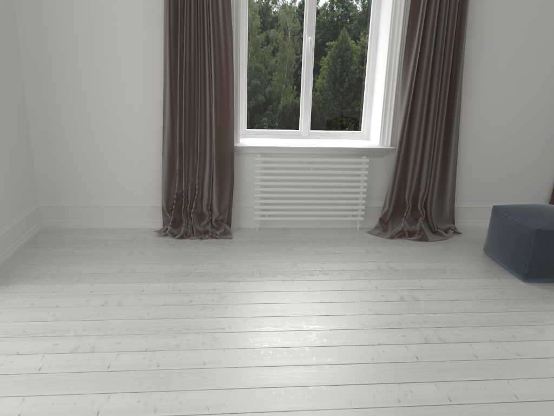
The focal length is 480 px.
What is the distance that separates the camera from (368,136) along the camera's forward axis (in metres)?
4.11

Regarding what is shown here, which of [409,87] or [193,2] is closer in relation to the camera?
[193,2]

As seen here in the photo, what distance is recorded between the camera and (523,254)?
302 centimetres

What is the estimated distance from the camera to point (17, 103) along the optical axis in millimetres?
3313

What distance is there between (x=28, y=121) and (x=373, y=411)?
3080mm

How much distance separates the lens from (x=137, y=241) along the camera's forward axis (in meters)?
3.51

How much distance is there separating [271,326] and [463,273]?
4.77ft

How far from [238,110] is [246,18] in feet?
2.46

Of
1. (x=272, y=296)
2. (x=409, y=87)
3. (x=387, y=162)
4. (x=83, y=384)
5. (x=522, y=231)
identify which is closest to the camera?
(x=83, y=384)

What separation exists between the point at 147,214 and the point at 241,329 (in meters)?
1.71

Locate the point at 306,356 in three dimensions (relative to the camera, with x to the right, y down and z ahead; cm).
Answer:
(14, 68, 220)

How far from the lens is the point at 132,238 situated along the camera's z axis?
11.7 feet

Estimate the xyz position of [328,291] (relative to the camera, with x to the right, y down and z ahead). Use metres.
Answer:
(0.30, 0.49, 2.84)

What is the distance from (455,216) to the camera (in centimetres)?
404

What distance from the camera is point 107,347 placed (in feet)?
7.30

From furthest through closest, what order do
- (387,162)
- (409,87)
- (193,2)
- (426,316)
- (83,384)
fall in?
(387,162)
(409,87)
(193,2)
(426,316)
(83,384)

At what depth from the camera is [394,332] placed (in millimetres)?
2423

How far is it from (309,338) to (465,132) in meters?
2.37

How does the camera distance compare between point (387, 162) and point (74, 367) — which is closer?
point (74, 367)

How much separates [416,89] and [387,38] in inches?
17.6

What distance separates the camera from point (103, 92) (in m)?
3.50

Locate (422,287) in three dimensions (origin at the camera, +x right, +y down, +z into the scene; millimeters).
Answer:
(890, 487, 2927)
